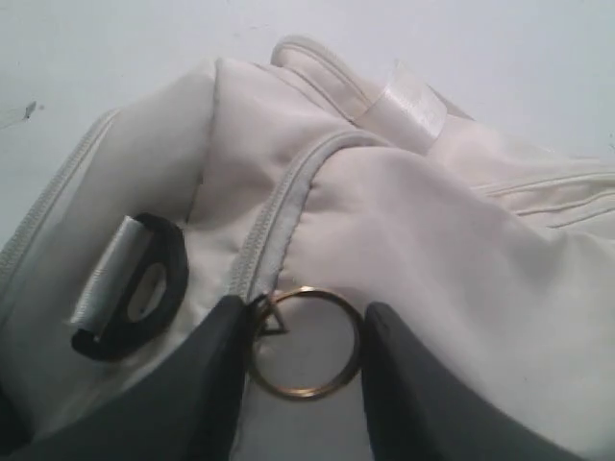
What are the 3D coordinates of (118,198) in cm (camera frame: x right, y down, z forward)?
(-6.9, -0.4, 17.4)

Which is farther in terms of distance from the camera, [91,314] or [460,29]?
[460,29]

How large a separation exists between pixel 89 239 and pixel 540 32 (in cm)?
50.4

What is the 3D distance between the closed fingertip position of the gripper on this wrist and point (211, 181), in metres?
0.083

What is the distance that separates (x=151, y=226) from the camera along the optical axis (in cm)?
17.5

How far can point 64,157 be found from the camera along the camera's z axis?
1.207 ft

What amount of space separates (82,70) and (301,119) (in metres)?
0.286

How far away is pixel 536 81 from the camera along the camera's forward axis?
0.482 metres

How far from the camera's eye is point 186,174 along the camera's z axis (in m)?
0.180

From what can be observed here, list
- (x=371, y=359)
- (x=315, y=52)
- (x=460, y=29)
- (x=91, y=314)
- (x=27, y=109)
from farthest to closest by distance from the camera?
(x=460, y=29) > (x=27, y=109) > (x=315, y=52) > (x=91, y=314) > (x=371, y=359)

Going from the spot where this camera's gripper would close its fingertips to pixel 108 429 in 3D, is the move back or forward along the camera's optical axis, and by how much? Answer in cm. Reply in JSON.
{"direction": "back", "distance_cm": 5.7}

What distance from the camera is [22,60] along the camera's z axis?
1.264 ft

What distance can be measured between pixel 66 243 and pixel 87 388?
0.175 feet

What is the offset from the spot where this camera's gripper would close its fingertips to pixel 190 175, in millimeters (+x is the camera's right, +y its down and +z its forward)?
(-43, -45, 60)

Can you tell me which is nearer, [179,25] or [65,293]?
[65,293]

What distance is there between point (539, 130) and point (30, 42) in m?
0.461

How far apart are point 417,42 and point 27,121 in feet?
1.157

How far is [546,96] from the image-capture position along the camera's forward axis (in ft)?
1.567

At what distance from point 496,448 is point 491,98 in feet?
1.485

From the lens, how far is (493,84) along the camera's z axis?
18.48 inches

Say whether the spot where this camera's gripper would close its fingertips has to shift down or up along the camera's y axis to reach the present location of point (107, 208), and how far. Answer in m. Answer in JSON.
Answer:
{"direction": "up", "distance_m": 0.032}

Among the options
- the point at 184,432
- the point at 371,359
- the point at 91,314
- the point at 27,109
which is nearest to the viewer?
the point at 184,432

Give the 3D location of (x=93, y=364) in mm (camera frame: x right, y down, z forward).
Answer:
(-77, 56, 173)

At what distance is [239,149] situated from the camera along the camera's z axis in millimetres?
176

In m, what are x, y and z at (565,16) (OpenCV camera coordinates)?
(0.280, -0.209, 0.517)

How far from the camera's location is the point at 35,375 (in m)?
0.172

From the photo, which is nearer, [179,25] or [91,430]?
[91,430]
